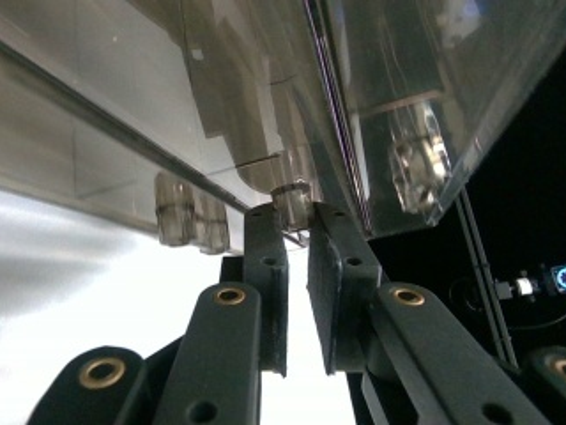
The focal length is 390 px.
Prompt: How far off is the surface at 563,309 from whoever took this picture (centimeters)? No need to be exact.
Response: It's 106cm away.

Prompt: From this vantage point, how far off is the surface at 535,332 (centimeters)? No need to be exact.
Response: 106cm from the camera.

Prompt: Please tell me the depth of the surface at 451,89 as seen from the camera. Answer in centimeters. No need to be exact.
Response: Close to 6cm.

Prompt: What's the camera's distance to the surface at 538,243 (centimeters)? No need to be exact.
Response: Its depth is about 109cm.

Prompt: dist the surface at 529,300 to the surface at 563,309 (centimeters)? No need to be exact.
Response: That's roughly 8cm.

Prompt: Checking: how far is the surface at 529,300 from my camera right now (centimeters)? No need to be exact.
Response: It's roughly 108cm from the lens.

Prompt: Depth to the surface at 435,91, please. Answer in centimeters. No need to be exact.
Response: 6cm, roughly.

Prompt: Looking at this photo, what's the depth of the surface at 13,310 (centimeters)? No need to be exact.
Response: That's 8cm.

